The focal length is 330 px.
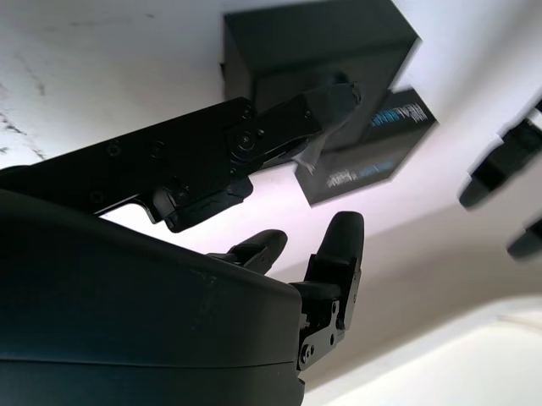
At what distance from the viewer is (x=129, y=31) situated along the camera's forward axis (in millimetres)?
141

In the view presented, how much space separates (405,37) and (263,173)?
0.574ft

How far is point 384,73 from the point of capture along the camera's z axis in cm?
17.1

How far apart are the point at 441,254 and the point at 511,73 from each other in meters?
0.98

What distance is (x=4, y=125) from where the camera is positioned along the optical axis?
15.7 centimetres

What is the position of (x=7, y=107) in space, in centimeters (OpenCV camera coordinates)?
(-12.3, -4.4, 15.0)

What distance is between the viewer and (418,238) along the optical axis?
3.886 ft

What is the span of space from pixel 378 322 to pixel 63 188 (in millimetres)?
1174

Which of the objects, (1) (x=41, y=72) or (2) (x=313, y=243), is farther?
(2) (x=313, y=243)

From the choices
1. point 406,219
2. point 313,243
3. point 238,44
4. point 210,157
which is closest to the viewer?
point 210,157

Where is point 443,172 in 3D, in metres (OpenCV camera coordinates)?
(0.278, -0.052, 0.557)

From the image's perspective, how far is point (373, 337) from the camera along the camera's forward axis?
107.2 cm

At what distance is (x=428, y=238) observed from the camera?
3.888 ft

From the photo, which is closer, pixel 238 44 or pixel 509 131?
pixel 238 44

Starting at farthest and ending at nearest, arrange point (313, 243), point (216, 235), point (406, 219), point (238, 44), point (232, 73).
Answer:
1. point (406, 219)
2. point (313, 243)
3. point (216, 235)
4. point (232, 73)
5. point (238, 44)

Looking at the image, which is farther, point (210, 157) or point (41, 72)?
point (41, 72)

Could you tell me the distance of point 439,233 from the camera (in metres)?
1.18

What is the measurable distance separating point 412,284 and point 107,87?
1198mm

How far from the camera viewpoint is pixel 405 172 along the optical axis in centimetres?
47.5

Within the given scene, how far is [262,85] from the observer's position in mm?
145

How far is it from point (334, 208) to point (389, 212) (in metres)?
0.23

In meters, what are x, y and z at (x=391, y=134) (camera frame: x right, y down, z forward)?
(0.084, -0.051, 0.246)

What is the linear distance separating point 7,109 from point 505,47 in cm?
34.8
